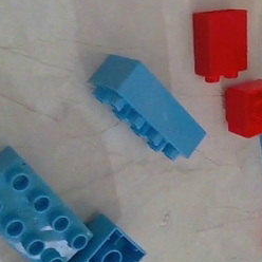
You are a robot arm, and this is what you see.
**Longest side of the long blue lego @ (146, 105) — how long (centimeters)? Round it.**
Judging from the image, the long blue lego @ (146, 105) is about 7 cm long.

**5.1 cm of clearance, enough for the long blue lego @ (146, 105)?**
Yep

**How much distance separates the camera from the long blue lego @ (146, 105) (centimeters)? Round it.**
From where the picture was taken, the long blue lego @ (146, 105) is about 21 cm away.

